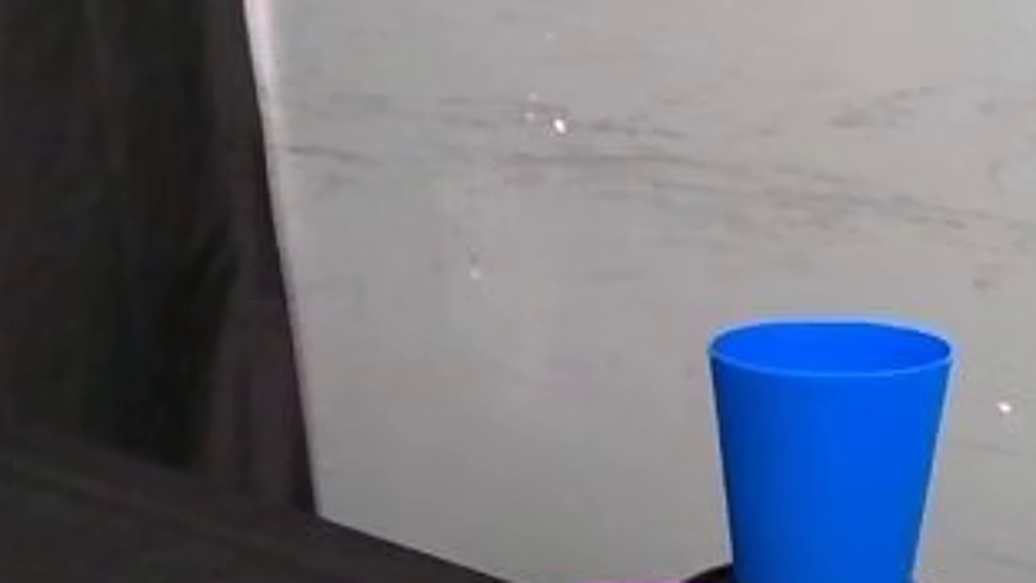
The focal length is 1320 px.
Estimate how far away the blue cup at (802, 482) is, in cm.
33.2
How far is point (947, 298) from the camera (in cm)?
73.8
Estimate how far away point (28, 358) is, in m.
0.95
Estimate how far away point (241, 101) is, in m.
1.08
